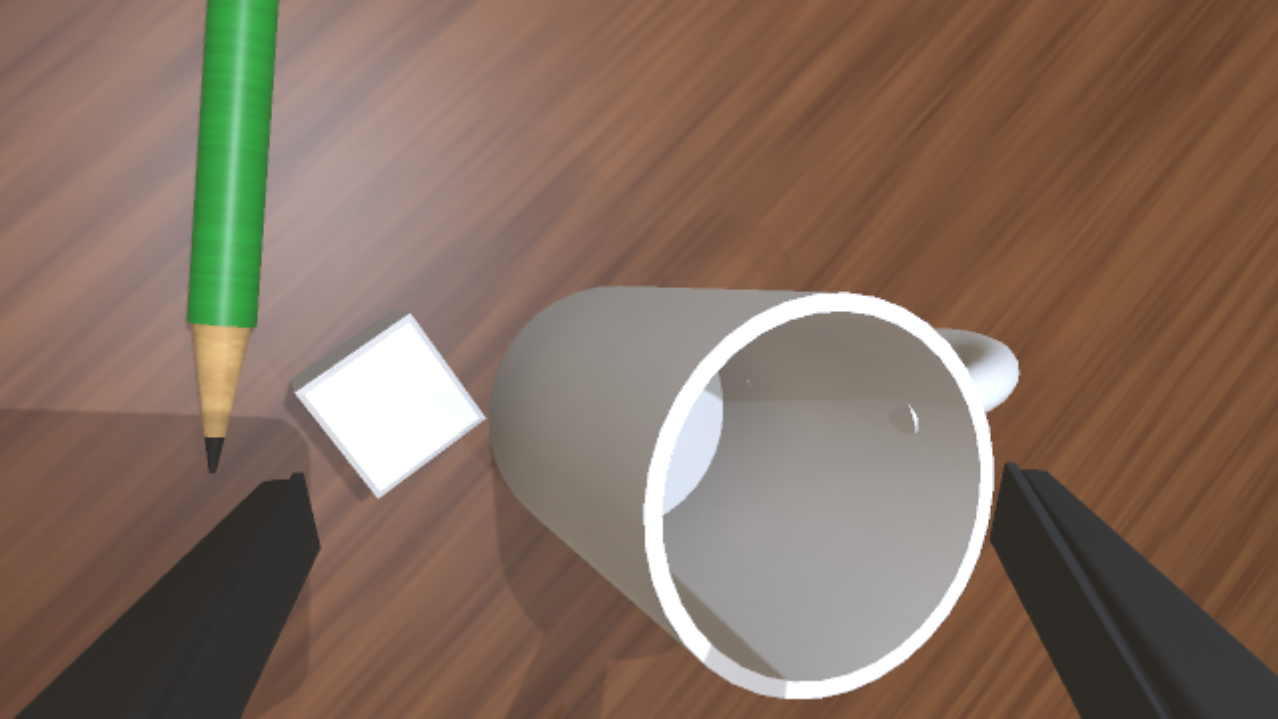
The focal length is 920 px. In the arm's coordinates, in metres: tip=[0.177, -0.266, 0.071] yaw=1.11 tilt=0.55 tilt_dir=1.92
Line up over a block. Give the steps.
Block: at (388, 400)
Spot straight below the gripper: (456, 390)
Offset right in the picture: about -0.014 m
Offset up in the picture: about -0.001 m
Picture right, in the arm's axes = (cos(yaw), sin(yaw)) = (cos(1.11), sin(1.11)) = (0.445, 0.896)
Picture up, in the arm's axes = (-sin(yaw), cos(yaw)) = (-0.896, 0.445)
Move = offset right * picture right + offset up * picture up = -0.014 * (0.445, 0.896) + (-0.001) * (-0.896, 0.445) = (-0.005, -0.013) m
New position = tip + move = (0.177, -0.266) + (-0.005, -0.013) = (0.172, -0.279) m
Distance to move = sqrt((-0.005)^2 + (-0.013)^2) = 0.014 m
Lined up already (within 0.02 m)? 0.014 < 0.02, so yes
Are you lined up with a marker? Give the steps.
Marker: at (230, 200)
Spot straight below the gripper: (456, 390)
Offset right in the picture: about -0.043 m
Offset up in the picture: about 0.041 m
Picture right, in the arm's axes = (cos(yaw), sin(yaw)) = (cos(1.11), sin(1.11)) = (0.445, 0.896)
Picture up, in the arm's axes = (-sin(yaw), cos(yaw)) = (-0.896, 0.445)
Move = offset right * picture right + offset up * picture up = -0.043 * (0.445, 0.896) + 0.041 * (-0.896, 0.445) = (-0.056, -0.020) m
New position = tip + move = (0.177, -0.266) + (-0.056, -0.020) = (0.121, -0.286) m
Distance to move = sqrt((-0.056)^2 + (-0.020)^2) = 0.059 m
Lined up (within 0.02 m)? 0.059 >= 0.02, so no
